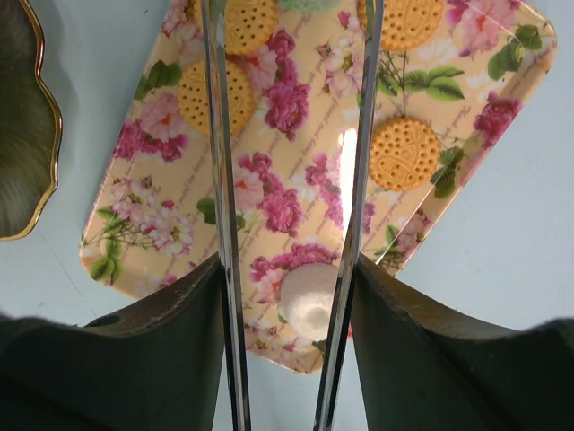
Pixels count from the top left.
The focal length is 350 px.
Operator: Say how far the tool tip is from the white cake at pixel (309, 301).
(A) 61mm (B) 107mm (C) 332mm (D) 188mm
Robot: (B)
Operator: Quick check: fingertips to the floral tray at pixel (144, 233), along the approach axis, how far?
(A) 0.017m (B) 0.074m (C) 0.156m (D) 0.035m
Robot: (B)
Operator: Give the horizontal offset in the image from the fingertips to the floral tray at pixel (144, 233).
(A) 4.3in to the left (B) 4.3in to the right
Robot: (A)
